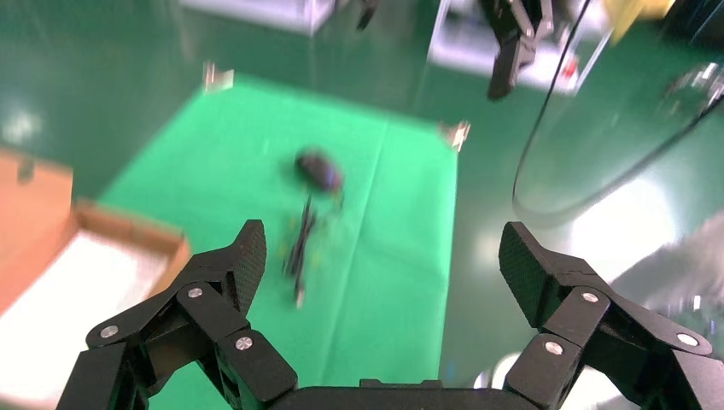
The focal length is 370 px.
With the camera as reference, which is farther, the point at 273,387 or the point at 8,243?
the point at 8,243

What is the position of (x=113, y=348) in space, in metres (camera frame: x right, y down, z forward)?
(-0.058, 0.032, 0.086)

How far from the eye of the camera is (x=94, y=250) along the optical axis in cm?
53.3

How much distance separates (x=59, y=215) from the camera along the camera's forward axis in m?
0.502

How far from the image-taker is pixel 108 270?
1.689 feet

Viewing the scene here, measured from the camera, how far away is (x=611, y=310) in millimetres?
106

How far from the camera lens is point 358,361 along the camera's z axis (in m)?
0.529

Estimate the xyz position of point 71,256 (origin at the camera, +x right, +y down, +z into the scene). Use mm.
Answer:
(-412, 67, 520)

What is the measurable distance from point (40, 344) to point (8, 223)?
16.8 centimetres

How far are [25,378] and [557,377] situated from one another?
565 mm

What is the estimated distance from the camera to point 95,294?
48.7cm

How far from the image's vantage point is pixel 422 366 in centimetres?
53.8

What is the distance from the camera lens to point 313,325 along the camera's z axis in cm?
55.3

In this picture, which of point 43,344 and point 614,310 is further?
point 43,344

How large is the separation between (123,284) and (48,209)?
5.62 inches

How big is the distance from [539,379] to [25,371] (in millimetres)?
564

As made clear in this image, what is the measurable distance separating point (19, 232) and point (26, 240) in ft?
0.059

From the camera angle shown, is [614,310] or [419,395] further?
[614,310]

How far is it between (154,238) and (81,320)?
0.437 ft

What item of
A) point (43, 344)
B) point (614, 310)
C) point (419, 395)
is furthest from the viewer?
point (43, 344)

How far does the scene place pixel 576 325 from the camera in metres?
0.094

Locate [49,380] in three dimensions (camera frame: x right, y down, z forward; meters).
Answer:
(-0.355, 0.194, 0.418)

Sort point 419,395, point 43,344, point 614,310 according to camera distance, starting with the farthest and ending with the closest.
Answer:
point 43,344 → point 614,310 → point 419,395
